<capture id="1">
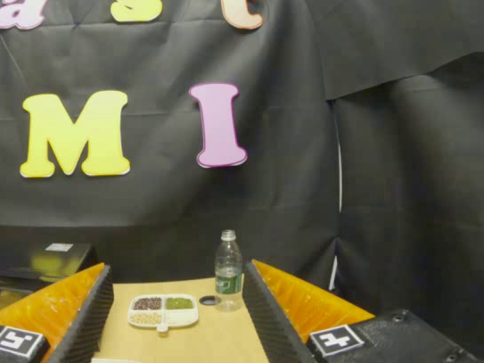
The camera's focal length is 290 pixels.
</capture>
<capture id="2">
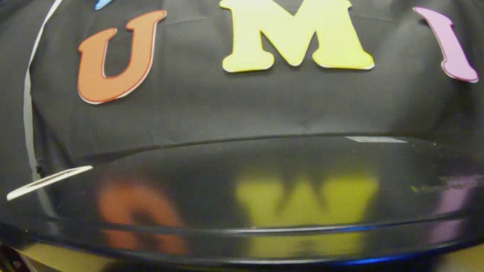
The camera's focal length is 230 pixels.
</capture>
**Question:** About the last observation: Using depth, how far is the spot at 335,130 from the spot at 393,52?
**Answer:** Just about 282mm.

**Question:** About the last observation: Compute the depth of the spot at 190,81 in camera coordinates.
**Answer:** Estimated at 496mm.

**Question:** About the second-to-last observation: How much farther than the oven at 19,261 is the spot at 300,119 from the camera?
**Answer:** It's 546mm deeper.

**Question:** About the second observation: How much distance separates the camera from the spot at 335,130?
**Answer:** Looks like 437mm.

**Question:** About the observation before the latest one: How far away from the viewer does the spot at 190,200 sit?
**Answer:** That's 827mm.

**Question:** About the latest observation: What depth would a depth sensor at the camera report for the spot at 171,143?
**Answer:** Approximately 476mm.

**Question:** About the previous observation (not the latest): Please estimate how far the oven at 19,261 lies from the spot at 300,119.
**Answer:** About 904mm, straight-line.

